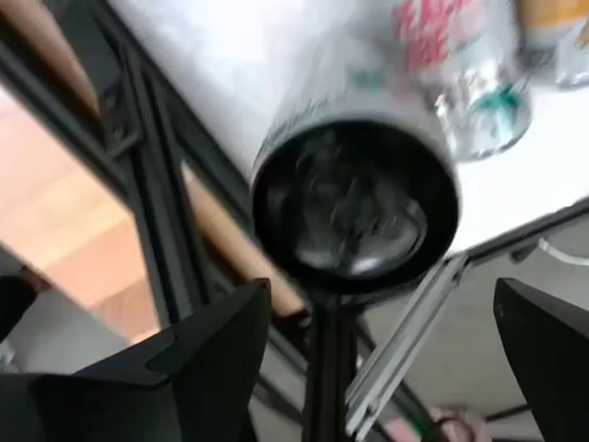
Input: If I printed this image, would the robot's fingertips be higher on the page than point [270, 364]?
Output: Yes.
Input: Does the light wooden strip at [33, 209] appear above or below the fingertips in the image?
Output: Above.
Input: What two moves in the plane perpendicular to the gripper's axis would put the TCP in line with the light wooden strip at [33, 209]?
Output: Left 9.3 inches and down 1.2 inches.
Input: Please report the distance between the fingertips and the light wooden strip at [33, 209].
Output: ~11.7 inches.
